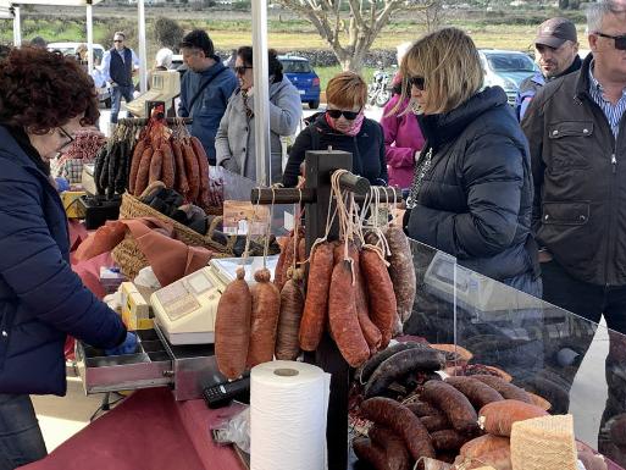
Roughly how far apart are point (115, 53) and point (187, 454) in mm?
14256

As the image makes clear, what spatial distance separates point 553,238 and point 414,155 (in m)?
2.42

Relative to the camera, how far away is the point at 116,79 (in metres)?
15.4

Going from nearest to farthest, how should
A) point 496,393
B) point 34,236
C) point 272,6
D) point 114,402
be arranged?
point 496,393 → point 34,236 → point 114,402 → point 272,6

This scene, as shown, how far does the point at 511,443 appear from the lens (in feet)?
4.34

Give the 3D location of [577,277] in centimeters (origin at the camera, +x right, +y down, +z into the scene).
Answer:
(101, 16, 309)

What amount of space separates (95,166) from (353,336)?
3.03 meters

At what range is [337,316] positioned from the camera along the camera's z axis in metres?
1.50

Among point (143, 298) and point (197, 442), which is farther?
point (143, 298)

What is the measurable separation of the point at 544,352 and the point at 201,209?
188 cm

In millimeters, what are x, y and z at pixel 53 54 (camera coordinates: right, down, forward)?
(-732, -509, 2250)

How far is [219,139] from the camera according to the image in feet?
18.0

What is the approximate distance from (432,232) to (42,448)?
141 centimetres

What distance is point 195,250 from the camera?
2.73 meters

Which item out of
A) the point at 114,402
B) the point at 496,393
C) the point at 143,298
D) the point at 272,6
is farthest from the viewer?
the point at 272,6

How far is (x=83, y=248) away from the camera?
3150 mm

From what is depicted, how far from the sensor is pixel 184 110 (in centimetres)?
656

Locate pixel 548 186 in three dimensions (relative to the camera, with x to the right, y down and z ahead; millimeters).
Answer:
(922, -191, 3158)

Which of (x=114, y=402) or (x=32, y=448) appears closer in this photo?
(x=32, y=448)

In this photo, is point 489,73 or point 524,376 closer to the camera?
point 524,376

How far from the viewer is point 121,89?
50.6 ft

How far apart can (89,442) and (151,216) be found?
1.21 meters

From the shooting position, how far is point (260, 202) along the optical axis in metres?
1.59
